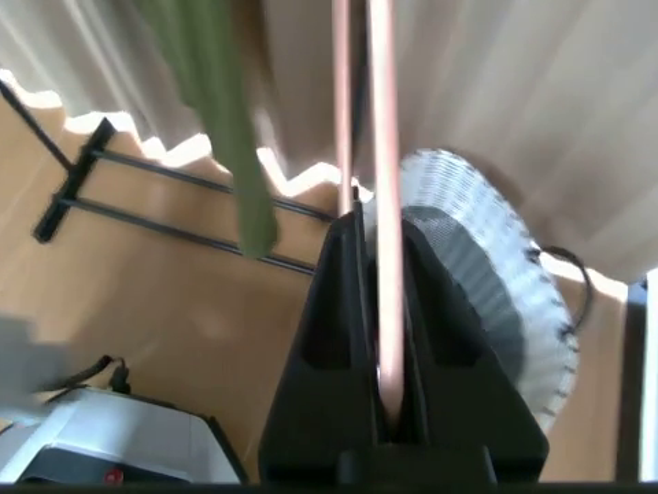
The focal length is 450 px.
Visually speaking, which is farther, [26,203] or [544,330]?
[26,203]

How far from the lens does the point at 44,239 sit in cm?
114.5

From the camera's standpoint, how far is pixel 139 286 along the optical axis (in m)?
1.125

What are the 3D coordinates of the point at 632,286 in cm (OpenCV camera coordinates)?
(86.5, 11.1, 123.4)

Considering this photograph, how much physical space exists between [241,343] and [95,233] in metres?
0.484

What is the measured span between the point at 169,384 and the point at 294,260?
420mm

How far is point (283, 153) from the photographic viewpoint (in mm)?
1179

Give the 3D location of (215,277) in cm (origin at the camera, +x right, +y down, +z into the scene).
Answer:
(-28.5, 7.9, 113.7)

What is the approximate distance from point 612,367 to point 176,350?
3.672 ft

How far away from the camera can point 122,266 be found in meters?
1.139

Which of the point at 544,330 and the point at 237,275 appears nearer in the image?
the point at 544,330

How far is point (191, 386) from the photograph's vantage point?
3.450ft

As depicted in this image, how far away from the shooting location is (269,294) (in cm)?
112.9

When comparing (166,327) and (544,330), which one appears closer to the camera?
(544,330)

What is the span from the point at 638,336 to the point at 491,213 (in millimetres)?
695

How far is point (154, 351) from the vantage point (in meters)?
1.073

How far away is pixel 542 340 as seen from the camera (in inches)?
29.20

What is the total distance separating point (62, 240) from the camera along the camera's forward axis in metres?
1.155

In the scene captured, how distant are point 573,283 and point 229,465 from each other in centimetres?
101.2

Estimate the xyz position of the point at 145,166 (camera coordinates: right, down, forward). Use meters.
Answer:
(-0.494, -0.217, 1.215)

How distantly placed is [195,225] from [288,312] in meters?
0.335
